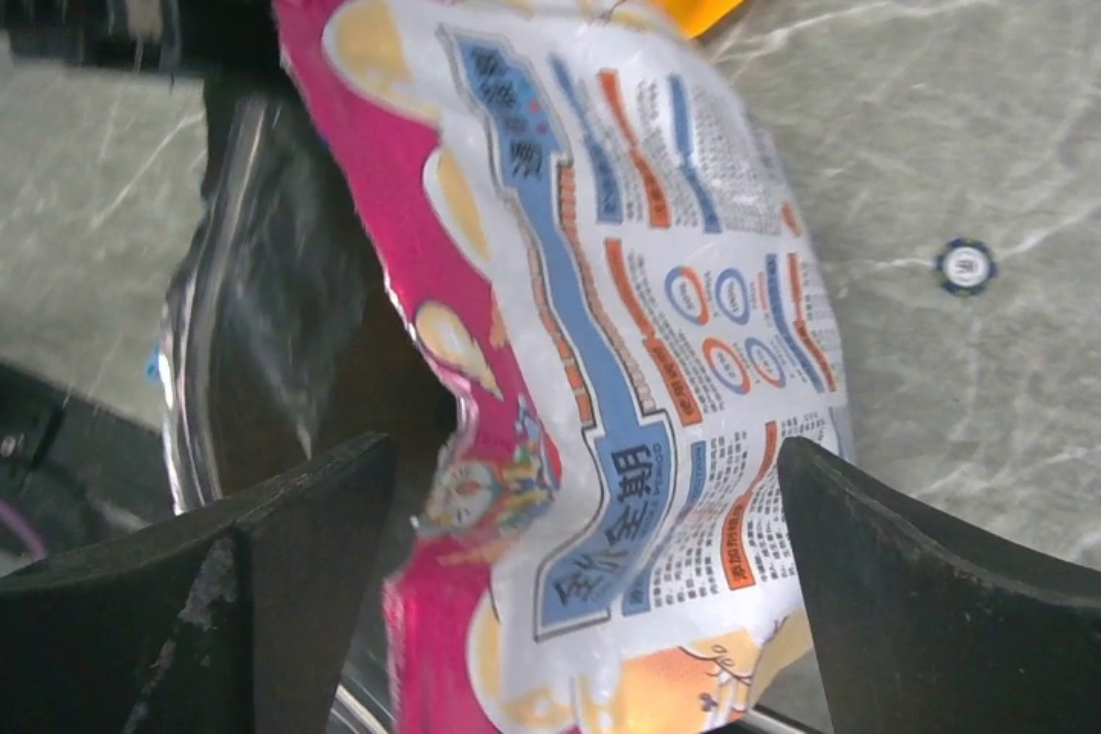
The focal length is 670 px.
[request] Does the poker chip at <962, 263> fit in 2 cm of space side to side?
[reply] no
[request] what depth is the poker chip at <962, 263> at
(in centimetres)
[reply] 44.7
